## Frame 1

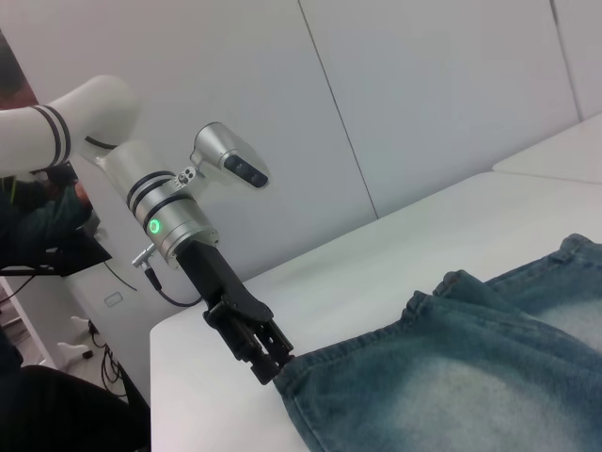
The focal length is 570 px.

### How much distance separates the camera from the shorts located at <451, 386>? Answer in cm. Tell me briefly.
Roughly 43.4 cm from the viewpoint.

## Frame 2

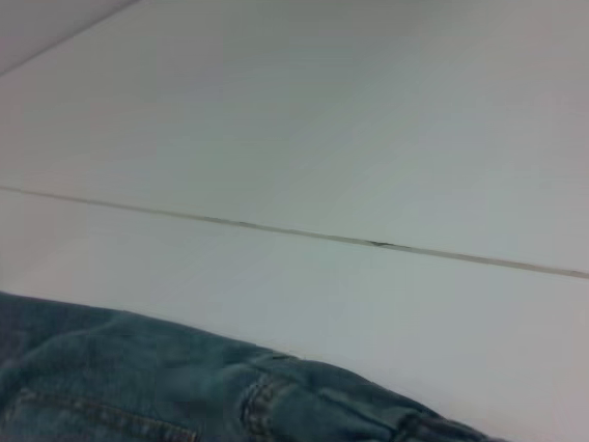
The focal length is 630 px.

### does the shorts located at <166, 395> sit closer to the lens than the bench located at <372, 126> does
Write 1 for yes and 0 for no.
1

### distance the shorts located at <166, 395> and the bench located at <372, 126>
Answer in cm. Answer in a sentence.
I get 33.7 cm.

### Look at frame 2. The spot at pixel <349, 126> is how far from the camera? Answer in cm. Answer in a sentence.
I'd estimate 56.3 cm.

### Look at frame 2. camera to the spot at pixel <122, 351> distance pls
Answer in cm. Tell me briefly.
About 31.9 cm.

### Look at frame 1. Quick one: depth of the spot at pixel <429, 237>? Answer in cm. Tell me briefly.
Estimated at 75.4 cm.

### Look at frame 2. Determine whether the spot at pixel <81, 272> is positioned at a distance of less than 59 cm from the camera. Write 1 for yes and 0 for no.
1

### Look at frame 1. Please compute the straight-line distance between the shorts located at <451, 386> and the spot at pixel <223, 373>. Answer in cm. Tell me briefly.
roughly 26.3 cm

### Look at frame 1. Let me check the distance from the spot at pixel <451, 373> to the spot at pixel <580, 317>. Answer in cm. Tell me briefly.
Roughly 11.3 cm.

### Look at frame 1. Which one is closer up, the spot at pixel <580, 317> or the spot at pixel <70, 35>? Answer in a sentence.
It's the spot at pixel <580, 317>.

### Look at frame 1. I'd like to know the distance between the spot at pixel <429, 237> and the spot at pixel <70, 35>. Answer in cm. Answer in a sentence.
That's roughly 54.9 cm.

